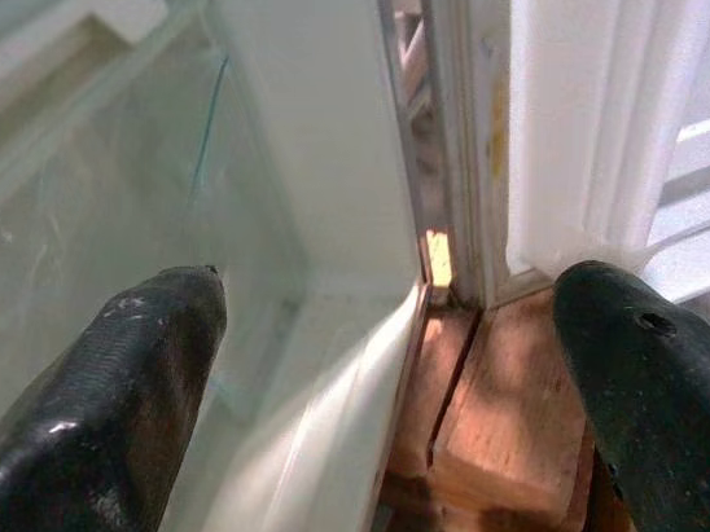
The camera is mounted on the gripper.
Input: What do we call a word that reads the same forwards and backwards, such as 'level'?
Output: A word that reads the same in both directions is called a palindrome.
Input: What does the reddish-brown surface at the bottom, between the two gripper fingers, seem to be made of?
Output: It seems to be made of wood.
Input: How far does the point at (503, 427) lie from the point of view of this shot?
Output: About 375mm.
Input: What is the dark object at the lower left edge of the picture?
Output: A black gripper finger
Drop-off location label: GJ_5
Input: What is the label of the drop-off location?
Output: The drop-off location is labeled GJ_5.
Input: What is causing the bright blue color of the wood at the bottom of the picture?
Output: The wood is reddish-brown, not blue.
